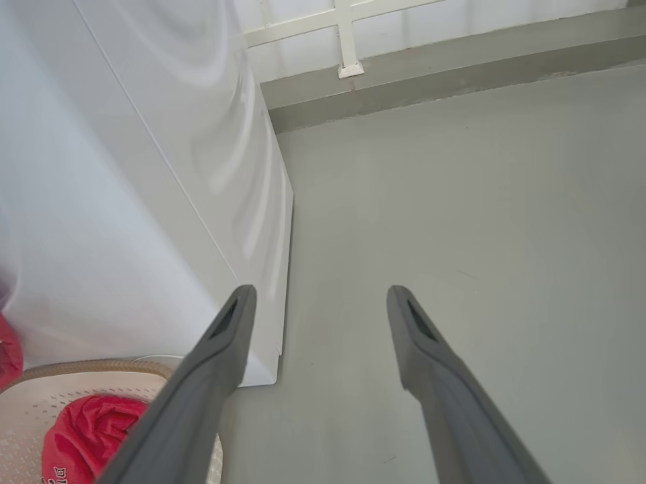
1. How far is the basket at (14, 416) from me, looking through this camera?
It's roughly 347 millimetres from the lens.
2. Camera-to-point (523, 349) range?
Its depth is about 384 millimetres.
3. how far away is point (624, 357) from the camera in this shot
Close to 357 millimetres.
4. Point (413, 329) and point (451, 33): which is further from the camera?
Point (451, 33).
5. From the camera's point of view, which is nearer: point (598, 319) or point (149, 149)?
Point (149, 149) is nearer the lens.
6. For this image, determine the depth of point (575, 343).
377 millimetres from the camera.
